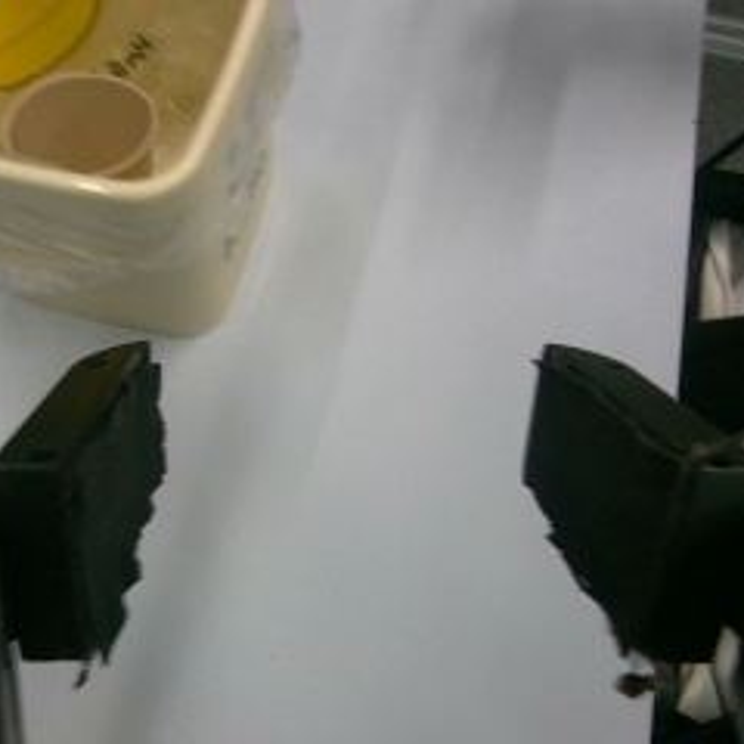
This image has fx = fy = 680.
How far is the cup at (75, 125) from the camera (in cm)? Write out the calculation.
Physical size ≈ 7.4 cm
Endpoints: (7, 125), (153, 125)
Size in pixels = 153 − 7 = 146 px
Distance = focal length × physical size / size in pixels = 680 × 7.4 / 146 = 34.5 cm
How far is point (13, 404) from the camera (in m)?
0.379
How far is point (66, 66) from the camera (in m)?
0.381
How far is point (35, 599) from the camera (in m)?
0.074
